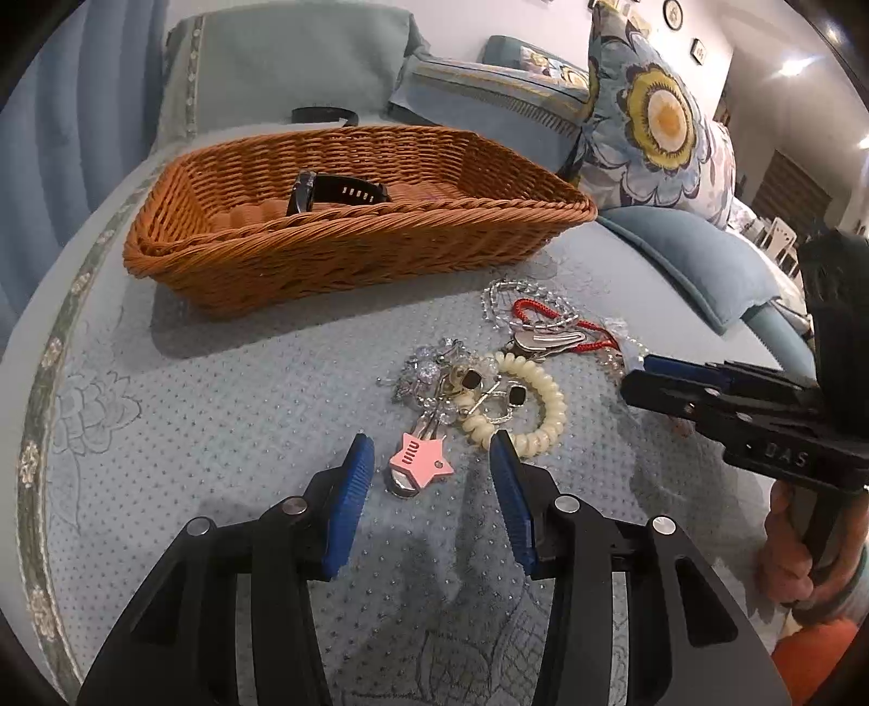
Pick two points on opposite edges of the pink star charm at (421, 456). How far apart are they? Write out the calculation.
True size ≈ 2.1 cm
Edge pixels: (402, 443), (446, 474)
Size in pixels = sqrt((446 - 402)^2 + (474 - 443)^2) = 54 px
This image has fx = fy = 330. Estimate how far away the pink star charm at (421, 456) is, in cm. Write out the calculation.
Depth = focal length * true size / size in pixels = 330 * 2.1 / 54 = 12.8 cm
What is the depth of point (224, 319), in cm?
15.6
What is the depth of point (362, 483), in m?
0.100
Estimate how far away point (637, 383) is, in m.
0.146
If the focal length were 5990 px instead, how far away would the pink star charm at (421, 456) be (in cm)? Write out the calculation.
Depth = focal length * true size / size in pixels = 5990 * 2.1 / 54 = 232.9 cm
